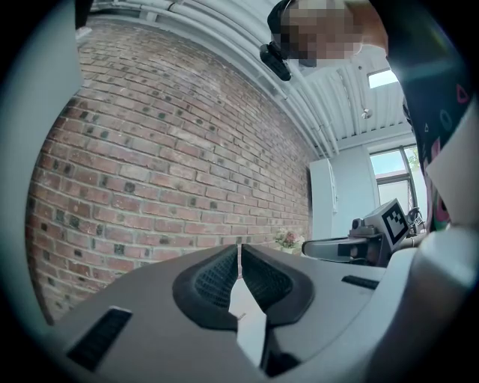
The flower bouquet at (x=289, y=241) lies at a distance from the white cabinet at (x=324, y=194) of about 1.120m.
